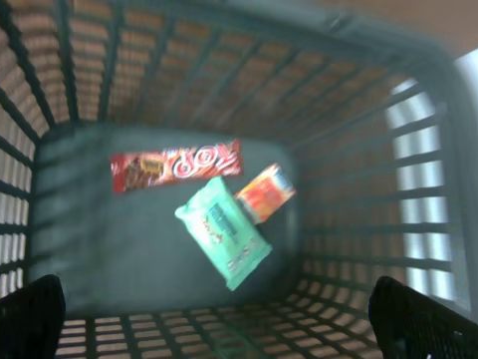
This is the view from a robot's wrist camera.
The pale green packet, as compared with the red snack wrapper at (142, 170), is found further to the right in the image.
Sliding the red snack wrapper over to the pale green packet would move it in the image in this vertical direction: down.
